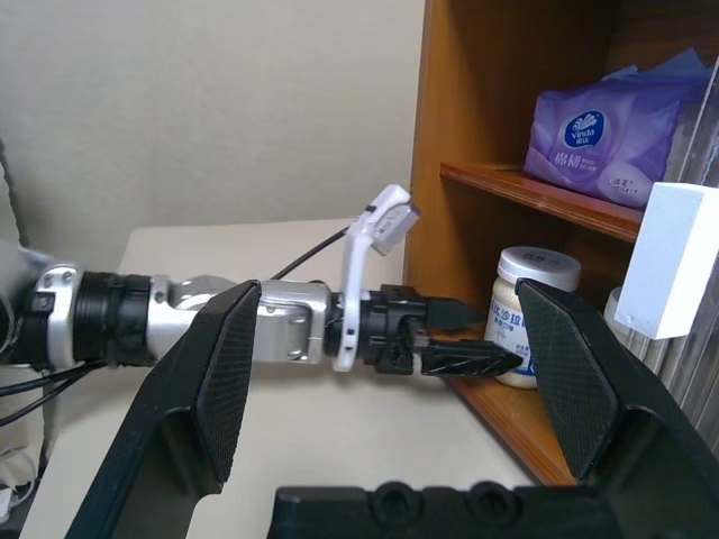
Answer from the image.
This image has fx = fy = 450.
Question: how much further back is the point at x=314, y=160 compared to the point at x=606, y=353
I need it in cm. Round it.
Answer: 77

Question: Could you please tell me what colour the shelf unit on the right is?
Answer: The shelf unit is brown.

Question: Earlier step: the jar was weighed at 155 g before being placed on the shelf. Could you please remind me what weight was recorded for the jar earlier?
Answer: It was 155 g.

Question: what is distance of the purple box at x=621, y=140 to the camera
I need it in cm. Round it.
Answer: 22

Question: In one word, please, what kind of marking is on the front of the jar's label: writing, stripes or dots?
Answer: Writing

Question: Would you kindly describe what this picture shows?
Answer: A robot arm reaches across a pale tabletop towards a jar on the lower level of a wooden shelf, with a purple package on the level above and the black fingers of another gripper in the foreground.

Question: Find the distance between the point at x=578, y=409 and the camera. I need it in cm. Round it.
Answer: 8

